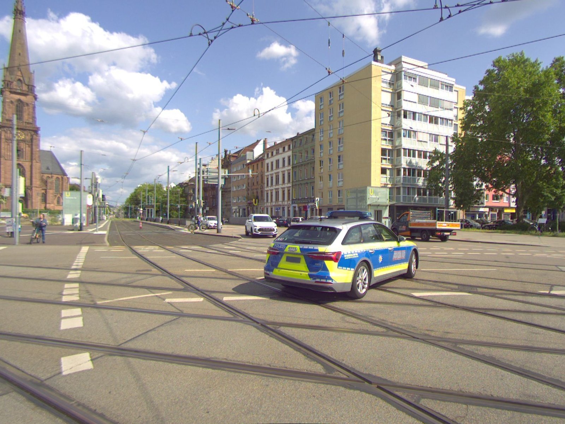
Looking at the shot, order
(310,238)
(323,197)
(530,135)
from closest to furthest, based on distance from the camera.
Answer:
(310,238) → (530,135) → (323,197)

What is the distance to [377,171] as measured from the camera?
49816 millimetres

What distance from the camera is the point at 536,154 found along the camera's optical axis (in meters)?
40.2

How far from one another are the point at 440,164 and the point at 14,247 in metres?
42.7

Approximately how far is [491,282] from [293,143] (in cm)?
6512

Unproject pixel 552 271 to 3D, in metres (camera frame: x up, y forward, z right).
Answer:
(-1.56, 9.12, 7.33)

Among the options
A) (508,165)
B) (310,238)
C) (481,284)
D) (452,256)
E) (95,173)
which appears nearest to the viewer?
(310,238)

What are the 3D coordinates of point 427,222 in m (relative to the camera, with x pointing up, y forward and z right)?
(-0.63, 21.99, 9.36)

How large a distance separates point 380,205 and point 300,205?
1423 inches

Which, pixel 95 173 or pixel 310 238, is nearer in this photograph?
pixel 310 238

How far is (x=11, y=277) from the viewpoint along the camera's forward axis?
8.25m

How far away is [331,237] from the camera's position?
20.2 ft

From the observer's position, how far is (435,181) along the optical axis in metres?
42.9

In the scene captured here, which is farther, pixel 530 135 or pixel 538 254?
pixel 530 135

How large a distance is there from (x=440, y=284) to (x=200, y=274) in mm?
5747

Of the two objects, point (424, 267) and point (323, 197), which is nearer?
point (424, 267)

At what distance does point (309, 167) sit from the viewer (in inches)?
2548

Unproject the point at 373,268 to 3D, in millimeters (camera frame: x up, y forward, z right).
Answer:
(-1097, 7022, 1870)

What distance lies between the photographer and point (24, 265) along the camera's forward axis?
33.1 feet

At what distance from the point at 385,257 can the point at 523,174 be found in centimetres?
4048

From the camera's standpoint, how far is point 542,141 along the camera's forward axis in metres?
40.1

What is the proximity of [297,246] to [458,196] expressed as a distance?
37152 millimetres

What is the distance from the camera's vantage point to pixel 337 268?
19.7 ft
